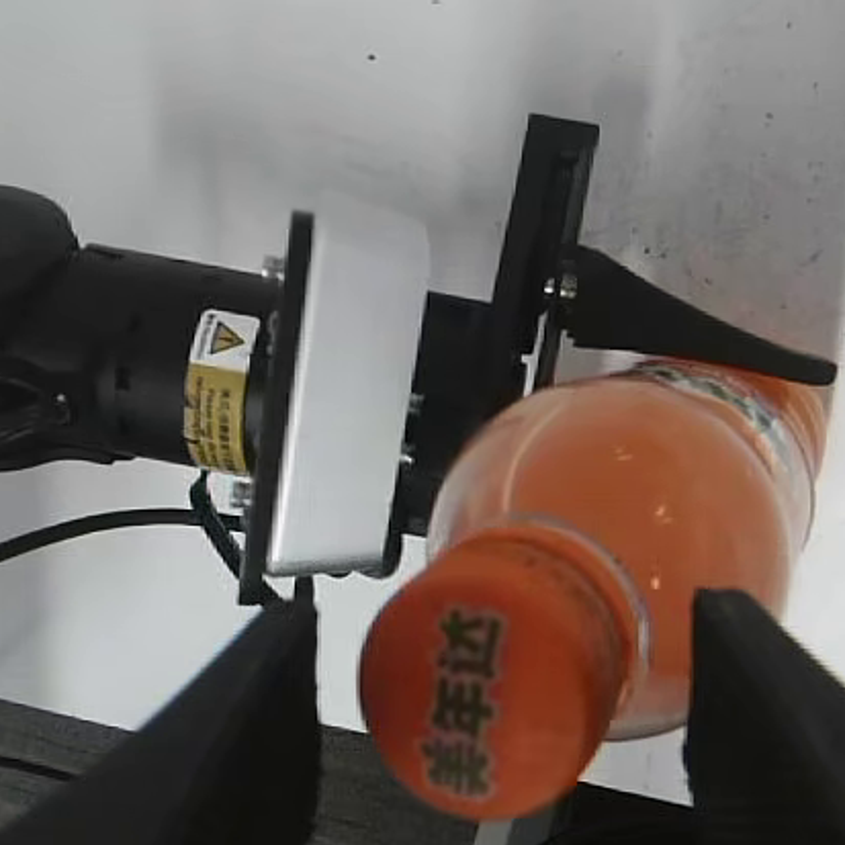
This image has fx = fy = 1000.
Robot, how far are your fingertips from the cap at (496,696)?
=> 1.2 cm
